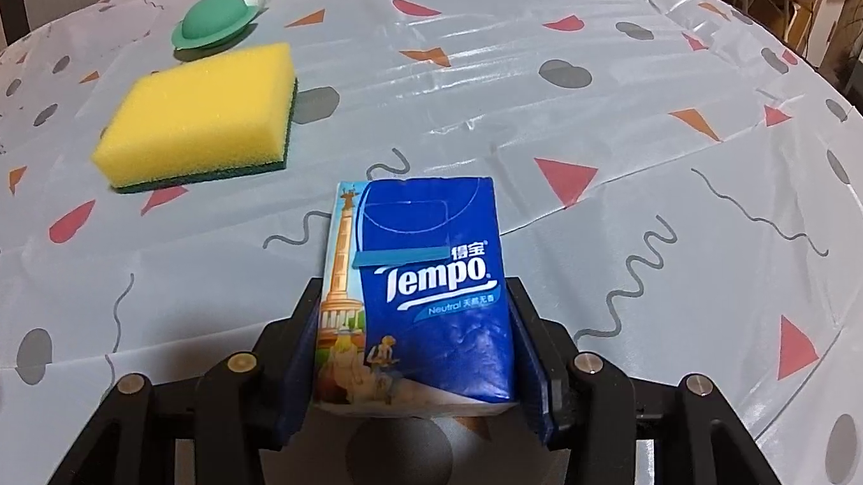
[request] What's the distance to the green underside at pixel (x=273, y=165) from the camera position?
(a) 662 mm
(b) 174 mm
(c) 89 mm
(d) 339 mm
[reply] b
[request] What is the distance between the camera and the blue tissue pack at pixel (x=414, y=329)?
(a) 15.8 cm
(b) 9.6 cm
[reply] b
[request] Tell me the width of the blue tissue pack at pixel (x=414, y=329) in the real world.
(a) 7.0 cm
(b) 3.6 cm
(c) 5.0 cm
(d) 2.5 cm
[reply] c
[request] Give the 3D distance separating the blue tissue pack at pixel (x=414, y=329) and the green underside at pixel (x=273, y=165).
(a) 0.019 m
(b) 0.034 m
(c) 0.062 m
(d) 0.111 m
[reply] d
